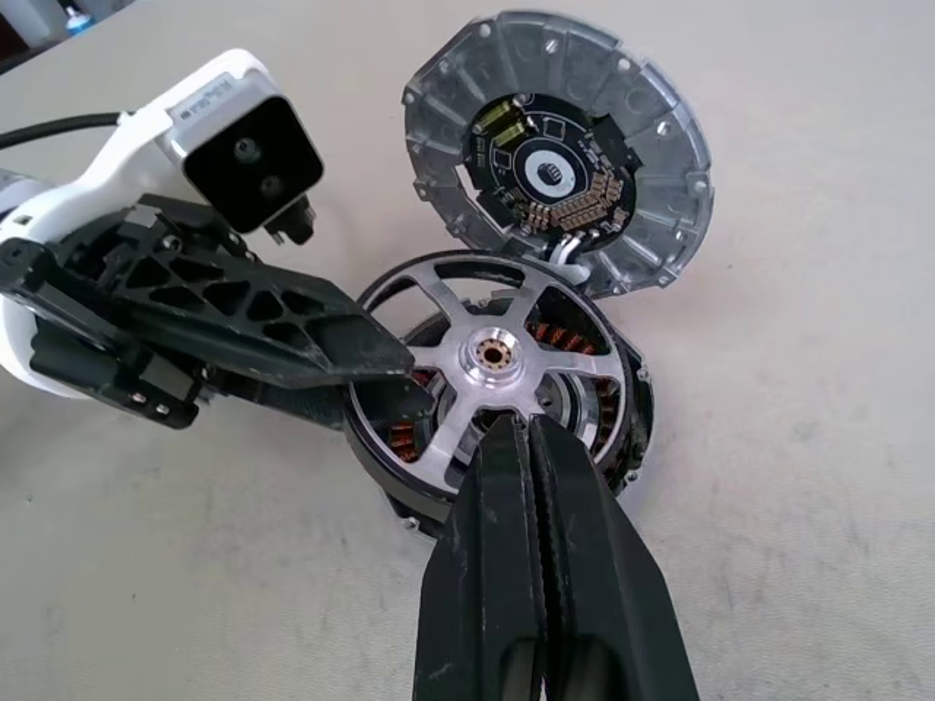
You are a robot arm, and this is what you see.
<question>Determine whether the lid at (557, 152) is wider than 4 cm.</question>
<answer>Yes.</answer>
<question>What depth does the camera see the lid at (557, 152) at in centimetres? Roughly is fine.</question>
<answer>15 cm.</answer>
